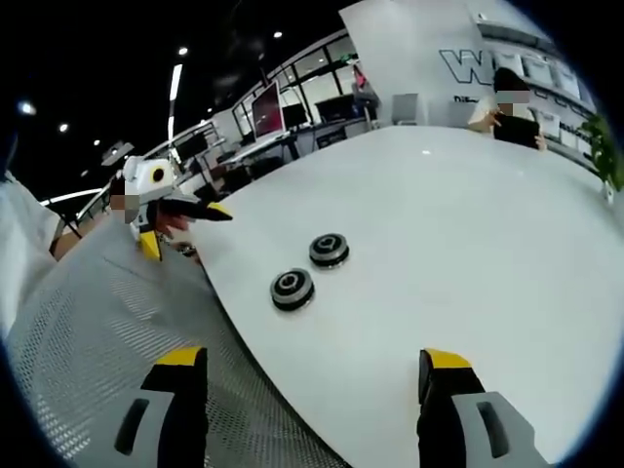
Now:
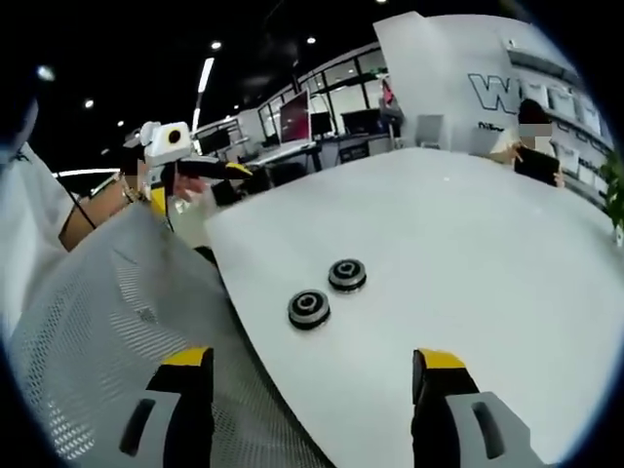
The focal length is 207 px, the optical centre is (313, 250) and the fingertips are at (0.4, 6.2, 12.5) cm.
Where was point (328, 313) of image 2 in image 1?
[311, 290]
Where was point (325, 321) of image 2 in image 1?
[309, 299]
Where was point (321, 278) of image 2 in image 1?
[302, 257]
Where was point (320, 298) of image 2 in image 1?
[301, 276]
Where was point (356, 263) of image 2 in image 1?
[337, 237]
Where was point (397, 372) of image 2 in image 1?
[390, 354]
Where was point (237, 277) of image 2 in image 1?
[221, 270]
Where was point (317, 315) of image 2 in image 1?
[300, 294]
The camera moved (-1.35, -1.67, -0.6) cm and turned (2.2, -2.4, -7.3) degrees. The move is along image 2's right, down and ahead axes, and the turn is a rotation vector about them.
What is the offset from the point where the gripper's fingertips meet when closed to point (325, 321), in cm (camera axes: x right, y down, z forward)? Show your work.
Match in image 1: (309, 299)
Lens distortion: small
Corrected for the turn = (309, 299) rotated by (-2.2, 2.4, 7.3) degrees = (311, 307)
Shift in x = 311 − 325 = -14 px
Pixels from centre = 311 − 313 = -2 px
Depth = (focal length × move right − pixels from centre × move ahead) ÷ shift = (207 × (-1.35) − (-2) × (-0.6)) ÷ (-14) = (-279.45 − 1.2) ÷ (-14) = -280.65 ÷ (-14) = 20.0 cm
Right of the camera ≈ 1.2 cm
Down from the camera ≈ 7.1 cm
Offset = (right, down, depth) − fingertips = (1.2, 7.1, 20.0) − (0.4, 6.2, 12.5) = (0.8, 0.9, 7.5) cm
If I closed now, would that point be between the fingertips? no
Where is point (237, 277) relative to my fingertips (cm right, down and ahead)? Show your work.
Match in image 1: (221, 270)
Lens distortion: small
Corrected for the turn = (221, 270) rotated by (-2.2, 2.4, 7.3) degrees = (229, 266)
Shift in y = 266 − 277 = -11 px
Pixels from centre = 266 − 250 = 16 px
Depth = (focal length × move down − pixels from centre × move ahead) ÷ shift = (207 × (-1.67) − 16 × (-0.6)) ÷ (-11) = (-345.69 − (-9.6)) ÷ (-11) = -336.09 ÷ (-11) = 30.6 cm
Right of the camera ≈ -11.9 cm
Down from the camera ≈ 4.1 cm
Offset = (right, down, depth) − fingertips = (-11.9, 4.1, 30.6) − (0.4, 6.2, 12.5) = (-12.3, -2.1, 18.1) cm
If I closed now, would that point be between the fingertips? no
